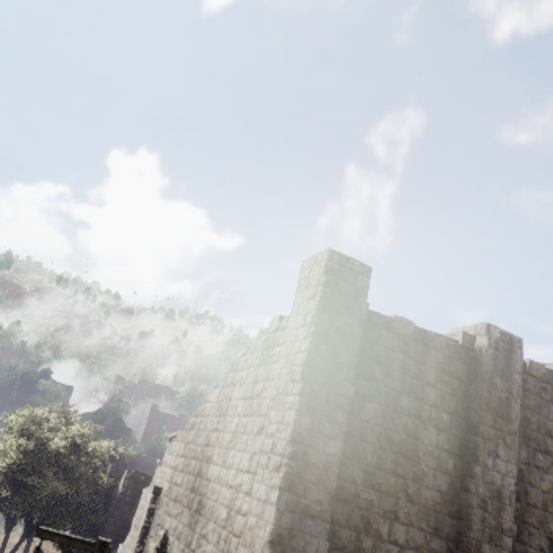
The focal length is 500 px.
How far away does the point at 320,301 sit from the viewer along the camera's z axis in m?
12.0

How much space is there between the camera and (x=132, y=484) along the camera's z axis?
73.6 feet

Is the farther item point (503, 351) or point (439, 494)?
point (503, 351)

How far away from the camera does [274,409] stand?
11.9m

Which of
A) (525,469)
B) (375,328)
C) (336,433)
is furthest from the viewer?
(525,469)

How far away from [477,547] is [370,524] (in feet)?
8.76

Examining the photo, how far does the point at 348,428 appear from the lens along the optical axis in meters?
11.9

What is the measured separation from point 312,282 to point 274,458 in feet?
13.8

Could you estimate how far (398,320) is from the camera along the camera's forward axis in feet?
43.6

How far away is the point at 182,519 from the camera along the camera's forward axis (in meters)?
15.3

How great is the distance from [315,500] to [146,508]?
32.1 ft

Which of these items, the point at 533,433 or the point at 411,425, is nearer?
the point at 411,425

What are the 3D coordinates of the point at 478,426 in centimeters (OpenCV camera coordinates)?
(491, 374, 1307)

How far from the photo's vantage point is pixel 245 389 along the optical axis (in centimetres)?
1474

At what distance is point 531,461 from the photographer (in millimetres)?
14046

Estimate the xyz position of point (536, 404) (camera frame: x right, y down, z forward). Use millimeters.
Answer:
(7013, 3534, 14636)

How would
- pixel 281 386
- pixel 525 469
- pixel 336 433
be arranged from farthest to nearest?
pixel 525 469
pixel 281 386
pixel 336 433

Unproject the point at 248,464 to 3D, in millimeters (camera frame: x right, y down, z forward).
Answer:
(-792, 4788, 12721)

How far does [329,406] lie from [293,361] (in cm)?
132

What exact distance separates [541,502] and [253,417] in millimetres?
7753

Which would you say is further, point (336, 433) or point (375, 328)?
point (375, 328)

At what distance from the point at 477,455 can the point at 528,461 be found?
217 centimetres

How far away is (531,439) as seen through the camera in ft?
46.7
